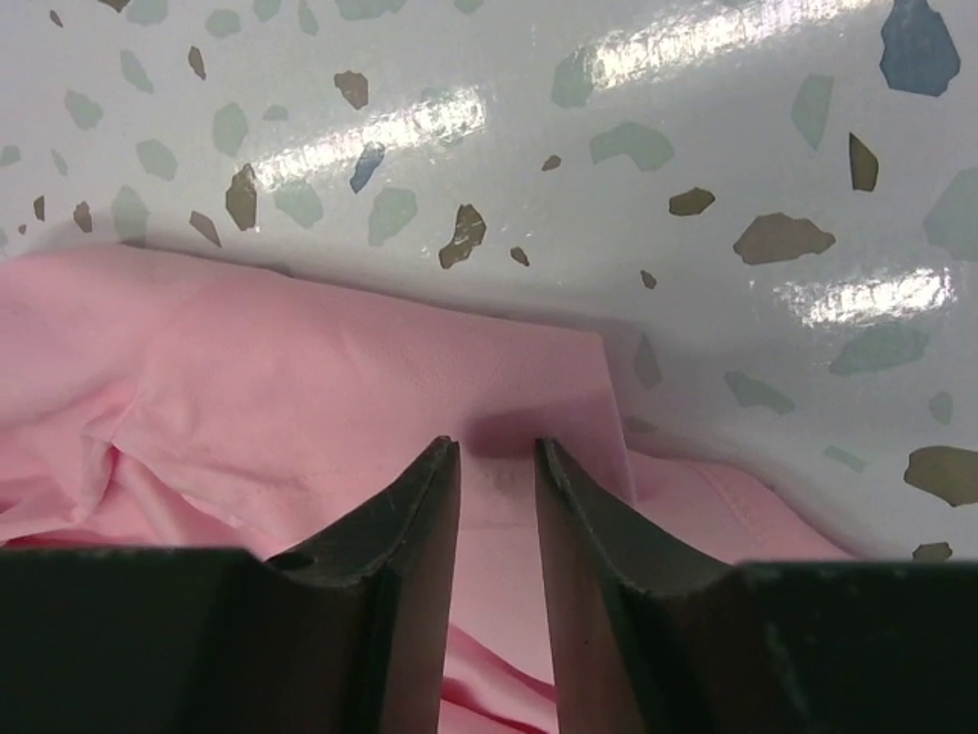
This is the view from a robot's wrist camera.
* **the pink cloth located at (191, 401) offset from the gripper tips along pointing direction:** 0.027 meters.
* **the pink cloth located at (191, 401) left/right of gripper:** Left.
